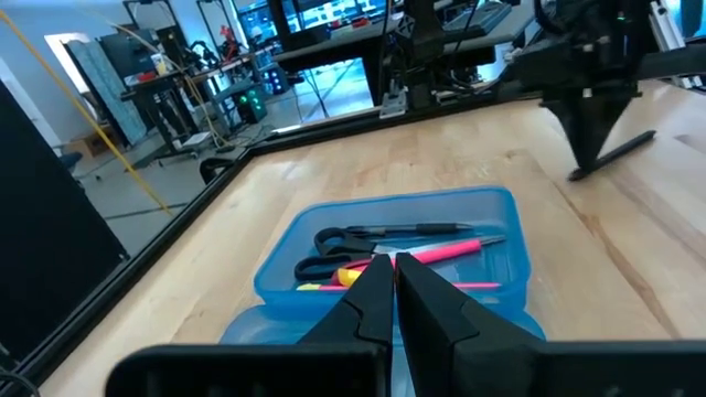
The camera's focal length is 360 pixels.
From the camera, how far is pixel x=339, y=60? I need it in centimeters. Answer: I'd estimate 111.2cm.
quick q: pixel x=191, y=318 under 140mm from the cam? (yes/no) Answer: no
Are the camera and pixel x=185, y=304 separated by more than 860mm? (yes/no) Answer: no
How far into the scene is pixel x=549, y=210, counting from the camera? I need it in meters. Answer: Estimated at 0.345m.
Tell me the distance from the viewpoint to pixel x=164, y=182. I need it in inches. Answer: Maybe 145.7in.
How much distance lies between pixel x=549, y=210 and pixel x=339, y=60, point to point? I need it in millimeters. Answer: Close to 923mm.
